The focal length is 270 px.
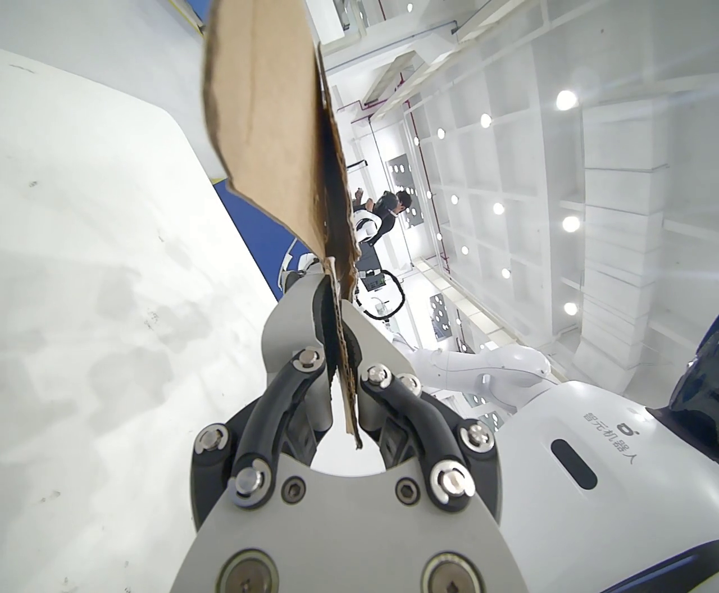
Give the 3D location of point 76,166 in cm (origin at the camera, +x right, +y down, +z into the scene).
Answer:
(-30.2, -15.1, 27.1)

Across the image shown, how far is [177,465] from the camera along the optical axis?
0.868 ft

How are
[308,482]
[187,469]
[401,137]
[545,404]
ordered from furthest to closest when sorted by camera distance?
[401,137] → [545,404] → [187,469] → [308,482]

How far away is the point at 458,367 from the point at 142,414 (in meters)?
0.562

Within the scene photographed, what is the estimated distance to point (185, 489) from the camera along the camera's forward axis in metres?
0.262

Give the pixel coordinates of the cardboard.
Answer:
(270, 112)

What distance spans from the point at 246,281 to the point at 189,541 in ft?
1.522

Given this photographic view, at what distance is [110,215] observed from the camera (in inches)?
11.80

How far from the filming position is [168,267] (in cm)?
36.8

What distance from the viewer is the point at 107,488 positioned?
0.635 feet

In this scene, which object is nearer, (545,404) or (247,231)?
(545,404)

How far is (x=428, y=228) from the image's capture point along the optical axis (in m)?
7.120

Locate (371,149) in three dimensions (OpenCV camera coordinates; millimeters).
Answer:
(545, -3888, 6668)

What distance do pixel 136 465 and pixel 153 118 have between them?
55.8cm

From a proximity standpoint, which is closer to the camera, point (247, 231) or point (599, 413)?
point (599, 413)

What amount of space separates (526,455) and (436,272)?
7221 millimetres

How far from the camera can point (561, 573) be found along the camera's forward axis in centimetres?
27.5

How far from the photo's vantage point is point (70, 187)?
0.258 m
